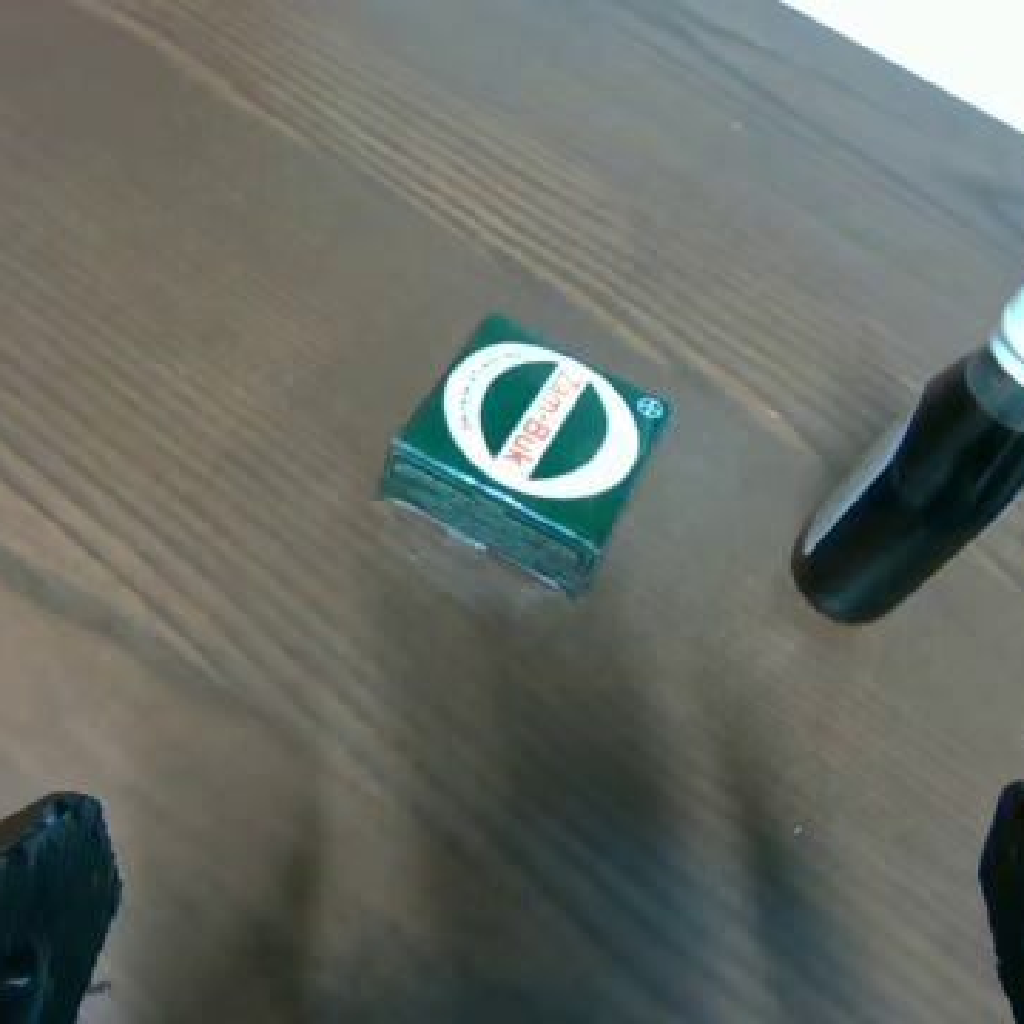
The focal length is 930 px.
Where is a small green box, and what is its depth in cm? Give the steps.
Pixel: (524, 442)
Endpoints: (427, 398), (624, 501)
Span in the image = √((624 − 427)² + (501 − 398)²) = 222 px
Physical span ≈ 6.0 cm
Depth = focal length × physical span / span in the image = 930 × 6.0 / 222 = 25.1 cm
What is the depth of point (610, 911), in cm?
20.9
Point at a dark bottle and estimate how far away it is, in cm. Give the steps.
Pixel: (948, 467)
Endpoints: (922, 396), (1019, 488)
Span in the image = √((1019 − 922)² + (488 − 396)²) = 134 px
Physical span ≈ 3.3 cm
Depth = focal length × physical span / span in the image = 930 × 3.3 / 134 = 22.9 cm
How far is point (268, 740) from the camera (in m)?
0.212
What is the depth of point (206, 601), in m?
0.228
